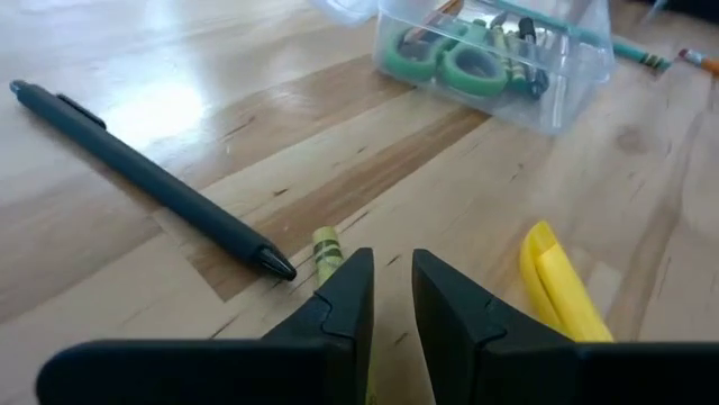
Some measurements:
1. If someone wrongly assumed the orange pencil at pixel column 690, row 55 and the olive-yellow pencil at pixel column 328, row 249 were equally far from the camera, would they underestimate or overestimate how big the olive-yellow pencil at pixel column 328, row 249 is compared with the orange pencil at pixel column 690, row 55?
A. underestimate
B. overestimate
B
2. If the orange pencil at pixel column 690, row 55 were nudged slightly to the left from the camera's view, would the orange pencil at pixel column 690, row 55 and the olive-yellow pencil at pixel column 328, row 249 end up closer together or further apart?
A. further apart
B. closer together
B
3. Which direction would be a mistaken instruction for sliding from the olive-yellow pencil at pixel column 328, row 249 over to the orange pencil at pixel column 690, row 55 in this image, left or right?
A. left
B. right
A
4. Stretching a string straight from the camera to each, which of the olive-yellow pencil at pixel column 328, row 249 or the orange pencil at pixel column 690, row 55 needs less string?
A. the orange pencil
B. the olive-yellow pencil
B
